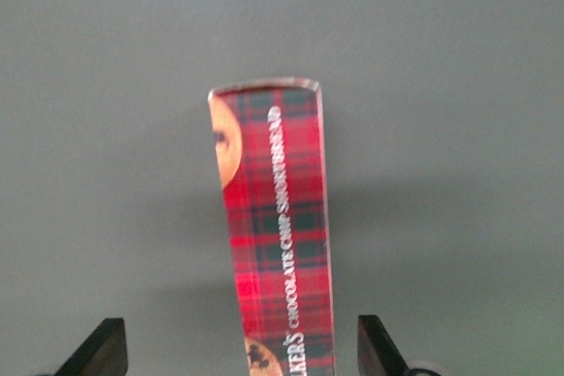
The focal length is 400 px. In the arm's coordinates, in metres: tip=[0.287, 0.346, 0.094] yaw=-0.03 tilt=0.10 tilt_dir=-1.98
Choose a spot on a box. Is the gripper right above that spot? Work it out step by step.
Box: at (274, 246)
Where the gripper would land: (242, 294)
Gap right in the image: about 0.015 m
Gap up in the image: about 0.024 m
Image right, in the arm's axes = (cos(yaw), sin(yaw)) = (cos(-0.03), sin(-0.03)) = (1.000, -0.030)
Image up, in the arm's axes = (-sin(yaw), cos(yaw)) = (0.030, 1.000)
Move = gap right * image right + gap up * image up = 0.015 * (1.000, -0.030) + 0.024 * (0.030, 1.000) = (0.016, 0.024) m
Goal = tip + move = (0.287, 0.346) + (0.016, 0.024) = (0.303, 0.370) m
Length of the move = sqrt(0.016^2 + 0.024^2) = 0.029 m
Lined up (within 0.02 m)? 0.029 >= 0.02, so no
